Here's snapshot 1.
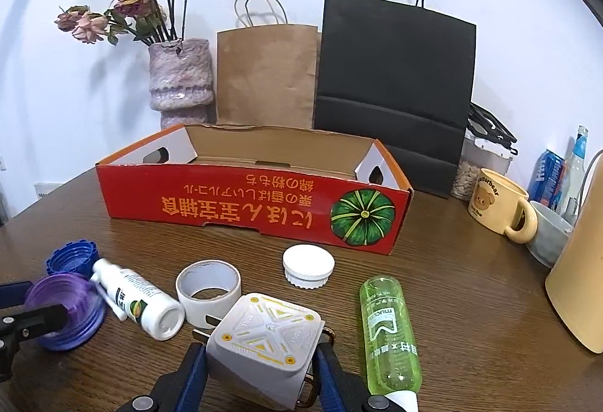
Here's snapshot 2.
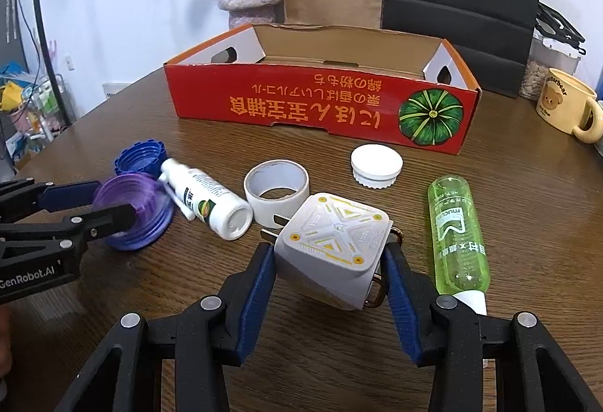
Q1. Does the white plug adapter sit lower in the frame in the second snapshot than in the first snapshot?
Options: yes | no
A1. no

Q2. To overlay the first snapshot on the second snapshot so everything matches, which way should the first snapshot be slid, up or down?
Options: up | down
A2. up

